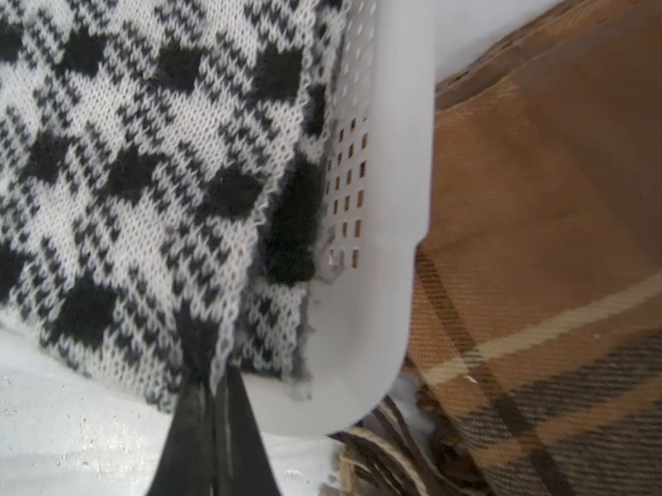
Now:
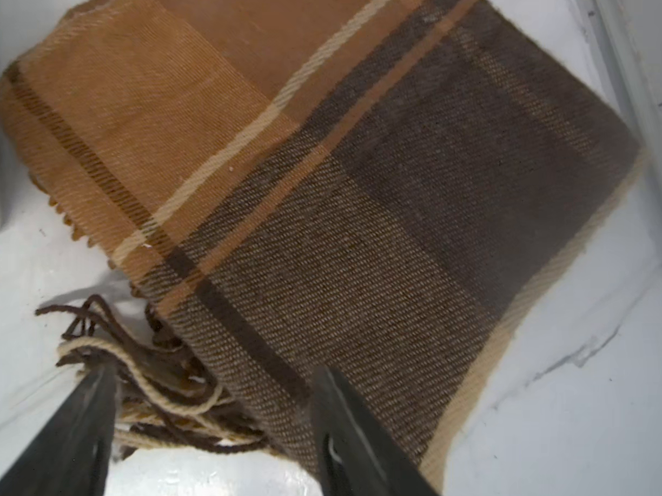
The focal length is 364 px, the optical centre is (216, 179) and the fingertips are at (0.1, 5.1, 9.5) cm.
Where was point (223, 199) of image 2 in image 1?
[579, 367]
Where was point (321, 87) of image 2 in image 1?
out of view
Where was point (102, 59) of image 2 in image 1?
[452, 163]
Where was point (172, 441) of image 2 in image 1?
out of view
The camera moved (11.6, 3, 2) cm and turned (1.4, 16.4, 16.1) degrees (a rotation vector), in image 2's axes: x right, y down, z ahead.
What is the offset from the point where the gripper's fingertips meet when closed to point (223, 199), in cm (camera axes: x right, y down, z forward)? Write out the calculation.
Match in image 1: (579, 367)
Lens distortion: small
With the camera's turn undone = (579, 367) rotated by (-1.4, -16.4, -16.1) degrees = (445, 264)
Disparity in x = 445 - 223 = 222 px
Pixels from centre = 445 - 216 = 229 px
Depth = (focal length * move right - pixels from centre * move ahead) / disparity = (364 * 11.6 - 229 * 2) / 222 = (4222.4 - 458) / 222 = 3764.4 / 222 = 17.0 cm
Right of the camera = (x - centre x) * depth / focal length = (223 - 216) * 17.0 / 364 = 0.3 cm
Down from the camera = (y - centre y) * depth / focal length = (199 - 179) * 17.0 / 364 = 0.9 cm
From the fingertips = (right, down, depth) - fingertips = (0.3, 0.9, 17.0) - (0.1, 5.1, 9.5) = (0.2, -4.2, 7.5) cm
Between the fingers? no
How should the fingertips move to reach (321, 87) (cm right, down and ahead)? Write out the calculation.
Match in image 1: out of view, so can't triangulate
Depth: about 18.3 cm
Right of the camera: about 5.3 cm
Down from the camera: about -4.3 cm
From the fingertips = (right, down, depth) - fingertips = (5.3, -4.3, 18.3) - (0.1, 5.1, 9.5) = (5.2, -9.4, 8.8) cm
Between the fingers? no
